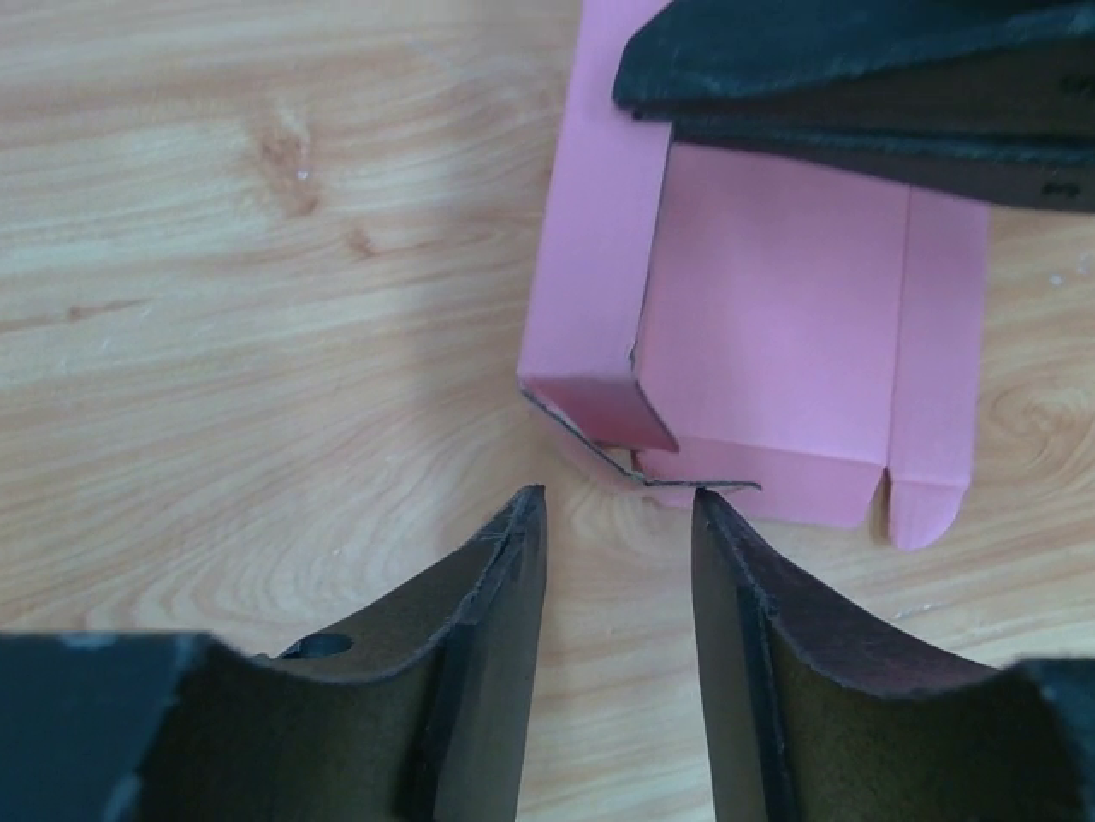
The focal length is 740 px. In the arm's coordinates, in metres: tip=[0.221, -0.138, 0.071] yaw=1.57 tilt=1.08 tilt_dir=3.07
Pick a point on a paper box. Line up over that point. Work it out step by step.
Paper box: pixel (753, 321)
Where the gripper would land: (585, 518)
Offset right in the image ≈ 0.050 m
Offset up in the image ≈ 0.061 m
Image right, in the arm's axes = (cos(yaw), sin(yaw)) = (cos(1.57), sin(1.57)) = (0.001, 1.000)
Image up, in the arm's axes = (-sin(yaw), cos(yaw)) = (-1.000, 0.001)
Move = offset right × image right + offset up × image up = 0.050 × (0.001, 1.000) + 0.061 × (-1.000, 0.001) = (-0.061, 0.050) m
Goal = tip + move = (0.221, -0.138) + (-0.061, 0.050) = (0.160, -0.088) m
Length of the move = √((-0.061)² + 0.050²) = 0.079 m
Already lined up (within 0.02 m)? 0.079 ≥ 0.02, so no
